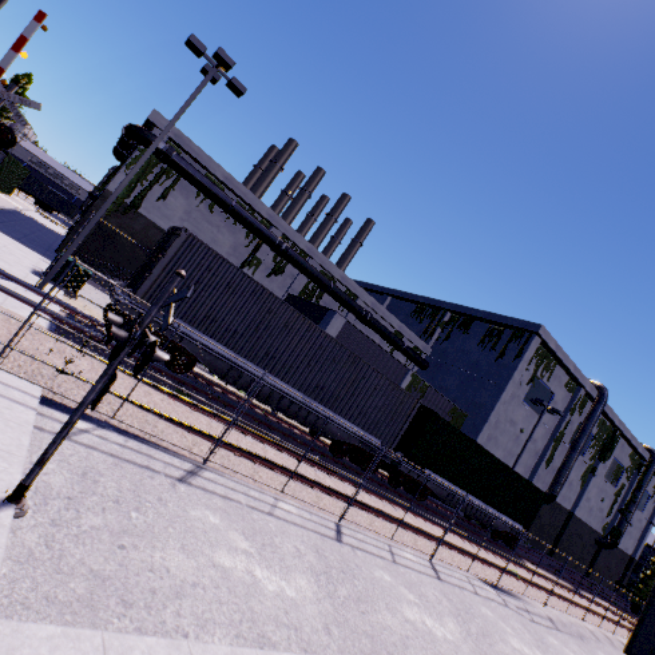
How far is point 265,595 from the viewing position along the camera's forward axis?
21.3 ft

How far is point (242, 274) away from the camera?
556 inches

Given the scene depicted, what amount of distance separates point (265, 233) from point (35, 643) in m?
29.1

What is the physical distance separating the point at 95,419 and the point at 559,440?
4176 centimetres

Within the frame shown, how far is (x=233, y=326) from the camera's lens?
14353 mm

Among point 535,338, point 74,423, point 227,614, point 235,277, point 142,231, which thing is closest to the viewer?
point 74,423

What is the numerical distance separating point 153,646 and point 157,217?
28566mm

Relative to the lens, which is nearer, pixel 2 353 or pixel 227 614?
pixel 227 614

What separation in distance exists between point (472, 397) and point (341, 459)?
21.9 meters

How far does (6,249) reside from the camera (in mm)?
17201

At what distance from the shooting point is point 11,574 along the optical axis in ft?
14.3

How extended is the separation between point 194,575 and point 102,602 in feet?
4.58

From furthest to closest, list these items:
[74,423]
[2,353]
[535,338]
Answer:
[535,338] → [2,353] → [74,423]

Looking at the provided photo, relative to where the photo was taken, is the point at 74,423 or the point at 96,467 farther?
the point at 96,467

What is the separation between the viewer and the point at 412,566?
11600 millimetres

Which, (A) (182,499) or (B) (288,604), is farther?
(A) (182,499)

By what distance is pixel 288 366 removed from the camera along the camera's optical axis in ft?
51.4

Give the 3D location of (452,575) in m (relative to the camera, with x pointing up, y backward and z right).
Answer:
(-7.45, -13.25, 3.82)

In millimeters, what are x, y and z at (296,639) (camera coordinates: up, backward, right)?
(-4215, -6078, -408)

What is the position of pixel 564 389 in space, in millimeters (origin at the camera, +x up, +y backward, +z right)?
(-5665, -39375, 22154)

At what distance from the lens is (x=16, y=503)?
4519mm

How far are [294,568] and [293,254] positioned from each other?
1047 inches

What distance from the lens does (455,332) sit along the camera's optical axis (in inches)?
1641
